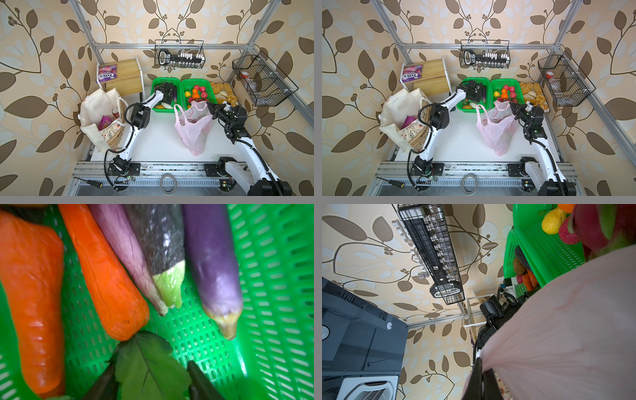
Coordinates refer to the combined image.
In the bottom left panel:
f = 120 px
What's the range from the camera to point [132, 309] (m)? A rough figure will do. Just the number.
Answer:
0.09
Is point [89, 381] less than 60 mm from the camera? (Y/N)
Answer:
N
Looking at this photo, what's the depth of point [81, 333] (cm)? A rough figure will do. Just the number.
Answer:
11
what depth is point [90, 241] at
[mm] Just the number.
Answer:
81
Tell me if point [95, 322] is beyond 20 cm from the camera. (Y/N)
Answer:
N
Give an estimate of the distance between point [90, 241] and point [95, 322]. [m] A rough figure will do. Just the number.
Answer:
0.07
